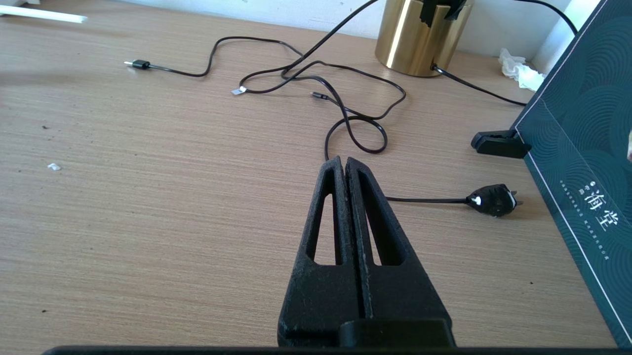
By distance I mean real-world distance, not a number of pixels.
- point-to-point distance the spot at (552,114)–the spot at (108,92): 20.0 inches
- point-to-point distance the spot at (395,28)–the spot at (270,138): 10.2 inches
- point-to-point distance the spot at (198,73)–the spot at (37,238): 10.5 inches
